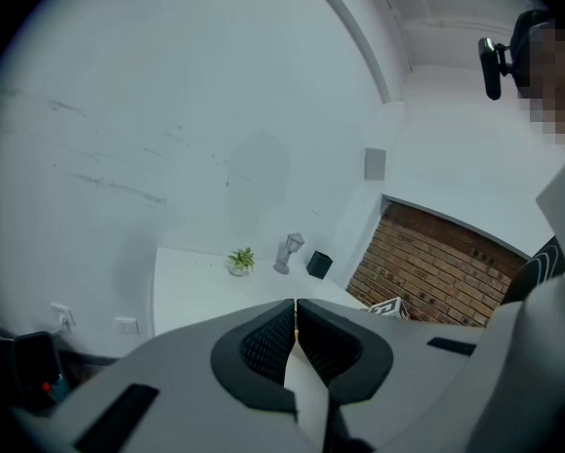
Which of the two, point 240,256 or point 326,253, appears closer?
point 240,256

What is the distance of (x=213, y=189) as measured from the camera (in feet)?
1.416

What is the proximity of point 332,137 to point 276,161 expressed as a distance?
0.343m

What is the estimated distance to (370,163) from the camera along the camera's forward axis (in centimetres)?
85.9

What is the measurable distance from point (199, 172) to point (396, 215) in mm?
1214

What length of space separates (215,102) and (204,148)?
139 millimetres

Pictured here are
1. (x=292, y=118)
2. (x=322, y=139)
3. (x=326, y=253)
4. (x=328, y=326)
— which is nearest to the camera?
(x=328, y=326)

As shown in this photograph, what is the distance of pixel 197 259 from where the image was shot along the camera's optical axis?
43.7 centimetres

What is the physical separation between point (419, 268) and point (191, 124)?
1.343 m

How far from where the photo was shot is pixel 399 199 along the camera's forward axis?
2.638ft

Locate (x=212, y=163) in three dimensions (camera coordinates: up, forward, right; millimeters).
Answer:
(186, 400, -209)

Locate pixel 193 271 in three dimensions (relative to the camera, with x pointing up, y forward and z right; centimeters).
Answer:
(-12.7, 37.5, -25.1)

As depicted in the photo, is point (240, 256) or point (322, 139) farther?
point (322, 139)

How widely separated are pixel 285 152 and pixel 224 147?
0.743 feet

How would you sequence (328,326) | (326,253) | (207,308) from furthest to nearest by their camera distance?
(326,253)
(207,308)
(328,326)

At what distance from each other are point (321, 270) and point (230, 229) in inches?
19.53

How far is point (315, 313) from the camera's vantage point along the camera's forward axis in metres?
0.081

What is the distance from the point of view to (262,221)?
58.5 cm

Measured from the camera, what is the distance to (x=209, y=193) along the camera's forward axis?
429 mm

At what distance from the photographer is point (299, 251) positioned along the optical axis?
0.791 metres

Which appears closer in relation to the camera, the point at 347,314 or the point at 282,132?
the point at 347,314

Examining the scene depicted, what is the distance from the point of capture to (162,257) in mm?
355

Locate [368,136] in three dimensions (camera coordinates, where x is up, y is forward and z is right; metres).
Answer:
(0.612, 0.806, 0.567)
